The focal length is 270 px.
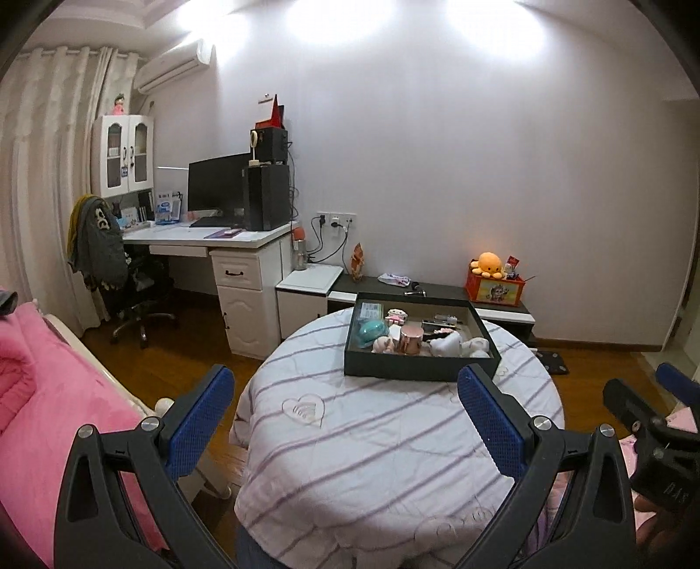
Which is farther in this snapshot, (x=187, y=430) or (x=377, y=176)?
(x=377, y=176)

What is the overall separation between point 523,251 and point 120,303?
272.2 cm

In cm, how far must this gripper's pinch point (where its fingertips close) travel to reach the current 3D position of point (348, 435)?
26.6

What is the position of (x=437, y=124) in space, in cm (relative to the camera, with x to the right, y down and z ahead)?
(54.8, -95.3, 129.9)

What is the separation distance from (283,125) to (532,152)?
1551mm

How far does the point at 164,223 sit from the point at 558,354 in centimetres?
329.2

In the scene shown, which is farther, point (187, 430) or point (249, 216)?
point (249, 216)

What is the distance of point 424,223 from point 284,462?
151.0 centimetres

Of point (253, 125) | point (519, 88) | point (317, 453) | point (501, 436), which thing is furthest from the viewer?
point (253, 125)

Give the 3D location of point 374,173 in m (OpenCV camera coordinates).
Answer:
(0.185, -0.681, 1.495)

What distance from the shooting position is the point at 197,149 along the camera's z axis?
166.8 centimetres

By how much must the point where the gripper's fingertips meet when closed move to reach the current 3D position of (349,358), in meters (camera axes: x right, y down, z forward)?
(0.011, 0.083, 0.309)

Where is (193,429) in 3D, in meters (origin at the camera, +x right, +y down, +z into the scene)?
(-0.051, 0.048, 0.072)

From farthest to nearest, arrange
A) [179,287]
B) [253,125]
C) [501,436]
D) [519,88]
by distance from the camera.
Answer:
[179,287], [253,125], [519,88], [501,436]

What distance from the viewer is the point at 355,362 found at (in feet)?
1.444

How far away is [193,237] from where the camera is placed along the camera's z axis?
136.1 cm

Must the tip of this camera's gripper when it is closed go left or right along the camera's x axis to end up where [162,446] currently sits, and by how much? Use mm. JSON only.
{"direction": "left", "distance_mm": 55}

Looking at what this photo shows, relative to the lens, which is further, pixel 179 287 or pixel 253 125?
pixel 179 287

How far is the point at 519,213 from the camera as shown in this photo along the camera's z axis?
4.499 feet

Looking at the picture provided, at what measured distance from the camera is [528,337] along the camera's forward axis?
1.256 metres

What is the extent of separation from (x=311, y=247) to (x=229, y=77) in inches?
57.68

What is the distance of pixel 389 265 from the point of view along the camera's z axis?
1690 millimetres

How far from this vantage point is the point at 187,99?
1.507 metres

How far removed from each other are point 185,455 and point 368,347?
0.480 metres

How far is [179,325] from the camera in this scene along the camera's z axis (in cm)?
179.1

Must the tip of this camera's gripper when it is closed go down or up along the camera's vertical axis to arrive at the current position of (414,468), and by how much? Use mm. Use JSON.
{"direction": "down", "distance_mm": 196}

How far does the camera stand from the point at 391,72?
1.221 metres
